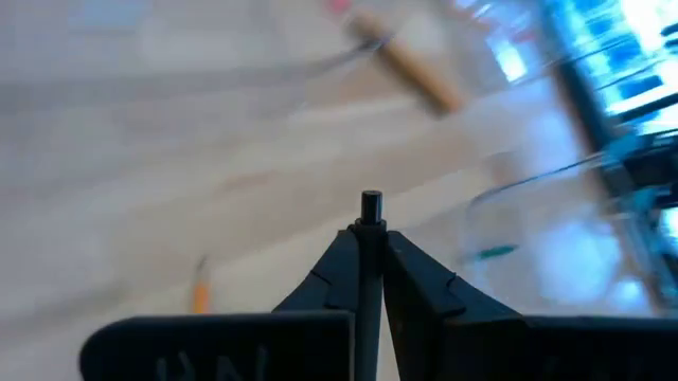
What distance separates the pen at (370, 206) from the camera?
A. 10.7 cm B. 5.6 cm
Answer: A
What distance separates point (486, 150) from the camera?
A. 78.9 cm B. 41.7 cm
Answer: B
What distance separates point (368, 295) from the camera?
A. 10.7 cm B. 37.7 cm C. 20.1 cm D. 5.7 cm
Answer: A
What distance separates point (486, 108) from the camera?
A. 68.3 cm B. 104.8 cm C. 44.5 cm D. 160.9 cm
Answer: C
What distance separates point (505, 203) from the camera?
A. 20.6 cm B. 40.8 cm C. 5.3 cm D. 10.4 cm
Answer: B
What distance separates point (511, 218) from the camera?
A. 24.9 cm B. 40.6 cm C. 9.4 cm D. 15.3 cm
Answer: B
